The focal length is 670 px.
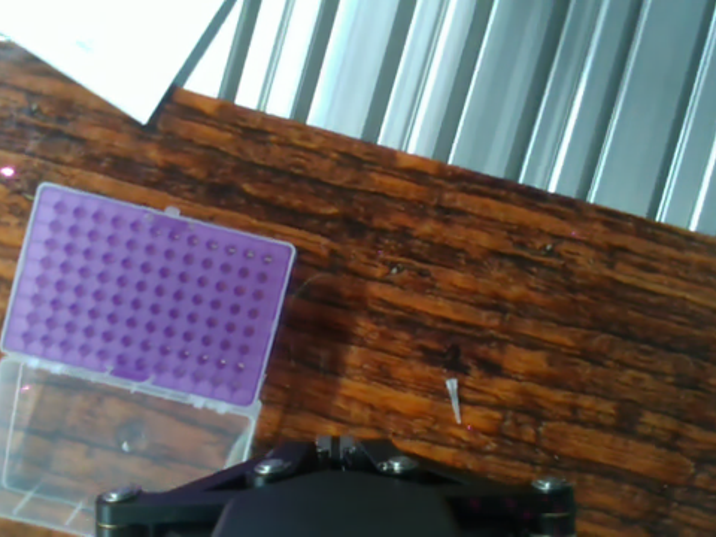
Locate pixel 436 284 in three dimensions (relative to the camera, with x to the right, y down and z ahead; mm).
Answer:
(42, 8, 366)

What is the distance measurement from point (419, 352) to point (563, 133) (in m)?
0.14

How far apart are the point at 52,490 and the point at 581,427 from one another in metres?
0.28

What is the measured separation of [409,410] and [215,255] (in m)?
0.14

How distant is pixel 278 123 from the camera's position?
1.184ft

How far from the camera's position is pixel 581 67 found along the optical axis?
0.37 m

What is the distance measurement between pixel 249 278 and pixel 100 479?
0.14m

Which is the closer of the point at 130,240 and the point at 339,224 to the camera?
the point at 130,240

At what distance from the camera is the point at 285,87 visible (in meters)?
0.36

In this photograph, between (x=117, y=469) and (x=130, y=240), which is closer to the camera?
(x=130, y=240)

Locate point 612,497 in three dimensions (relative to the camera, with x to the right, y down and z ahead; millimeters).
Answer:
(138, 125, 372)

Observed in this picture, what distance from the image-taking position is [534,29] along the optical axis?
366 mm

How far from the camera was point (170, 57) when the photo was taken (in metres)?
0.36

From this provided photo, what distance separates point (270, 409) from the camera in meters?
0.36

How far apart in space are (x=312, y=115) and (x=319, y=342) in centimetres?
12.3

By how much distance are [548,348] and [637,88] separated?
0.488ft

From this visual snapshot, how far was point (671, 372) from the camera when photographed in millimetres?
371

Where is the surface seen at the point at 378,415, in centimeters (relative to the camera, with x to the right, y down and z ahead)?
(1.1, 8.0, 36.6)

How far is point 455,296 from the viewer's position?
0.37 meters

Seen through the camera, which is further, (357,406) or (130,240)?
(357,406)

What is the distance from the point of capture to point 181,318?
31.6 cm
